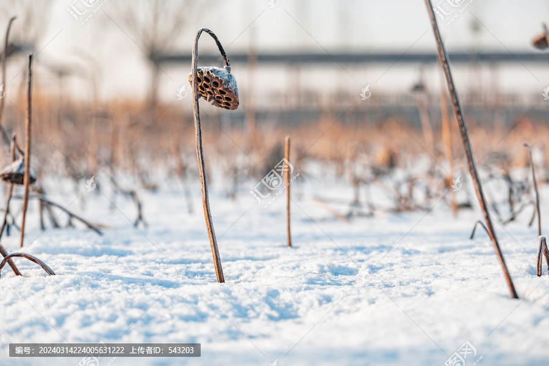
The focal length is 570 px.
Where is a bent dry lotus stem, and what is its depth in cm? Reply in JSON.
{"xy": [218, 101], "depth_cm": 98.7}
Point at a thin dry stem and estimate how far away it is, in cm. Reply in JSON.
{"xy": [28, 152], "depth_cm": 116.4}
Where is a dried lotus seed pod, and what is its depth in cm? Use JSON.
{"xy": [217, 86], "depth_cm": 95.3}
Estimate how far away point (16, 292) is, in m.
0.933
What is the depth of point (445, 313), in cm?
84.8
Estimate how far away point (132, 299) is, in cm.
92.6
